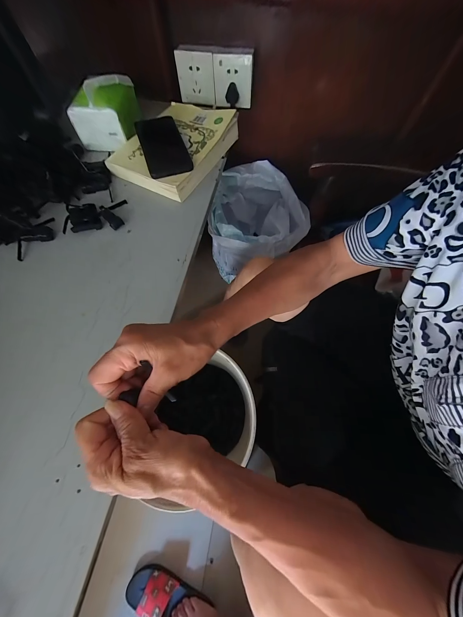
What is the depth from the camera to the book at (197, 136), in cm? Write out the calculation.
Opposite edges: (147, 189), (228, 109)
Physical size across the view ≈ 22.5 cm
Apparent size = √((228 - 147)² + (189 - 109)²) = 114 px
Focal length ≈ 220 px
Depth = focal length · physical size / apparent size = 220 · 22.5 / 114 = 43.4 cm
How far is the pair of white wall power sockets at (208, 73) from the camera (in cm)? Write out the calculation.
Opposite edges: (177, 76), (252, 76)
Physical size across the view ≈ 17.3 cm
Apparent size = 252 - 177 = 75 px
Depth = focal length · physical size / apparent size = 220 · 17.3 / 75 = 50.7 cm
